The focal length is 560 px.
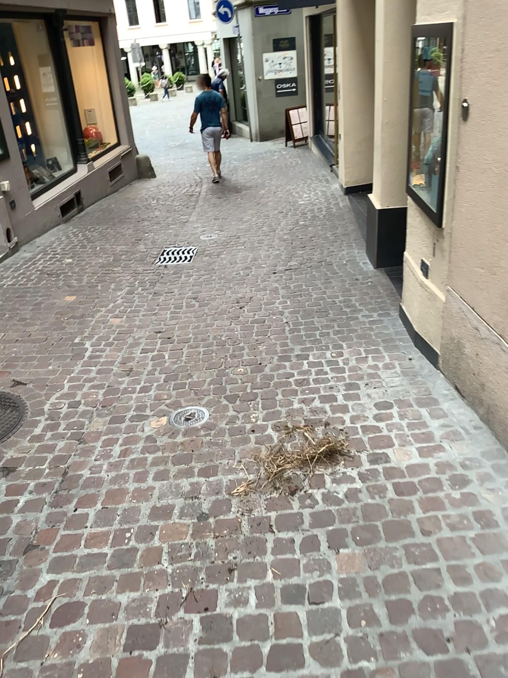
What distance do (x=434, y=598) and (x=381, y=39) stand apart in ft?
12.3

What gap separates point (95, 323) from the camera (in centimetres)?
417

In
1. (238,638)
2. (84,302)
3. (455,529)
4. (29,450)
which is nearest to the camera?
(238,638)

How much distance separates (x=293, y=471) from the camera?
2385 millimetres

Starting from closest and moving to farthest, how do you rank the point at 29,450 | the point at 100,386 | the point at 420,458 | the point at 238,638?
the point at 238,638 → the point at 420,458 → the point at 29,450 → the point at 100,386

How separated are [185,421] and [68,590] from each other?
3.47ft

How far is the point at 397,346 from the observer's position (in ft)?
11.1

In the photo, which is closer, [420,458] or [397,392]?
[420,458]

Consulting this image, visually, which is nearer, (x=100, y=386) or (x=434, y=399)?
(x=434, y=399)

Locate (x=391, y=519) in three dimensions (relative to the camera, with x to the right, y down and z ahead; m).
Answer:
(0.51, 0.68, 2.06)

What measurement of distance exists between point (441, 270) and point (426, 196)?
1.73ft

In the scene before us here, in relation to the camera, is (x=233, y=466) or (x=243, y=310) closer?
(x=233, y=466)

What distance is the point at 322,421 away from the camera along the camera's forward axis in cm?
272

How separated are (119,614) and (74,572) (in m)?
0.29

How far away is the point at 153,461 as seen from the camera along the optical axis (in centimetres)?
257

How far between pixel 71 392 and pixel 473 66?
258 cm

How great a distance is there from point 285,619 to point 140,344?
7.75ft

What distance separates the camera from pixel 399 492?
2.18m

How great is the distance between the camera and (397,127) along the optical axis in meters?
4.18

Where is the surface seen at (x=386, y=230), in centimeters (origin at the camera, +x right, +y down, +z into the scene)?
(106, -81, 450)

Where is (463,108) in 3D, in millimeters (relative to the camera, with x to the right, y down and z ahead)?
(867, -919, 2328)

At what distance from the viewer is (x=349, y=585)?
182cm

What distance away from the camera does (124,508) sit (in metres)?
2.29
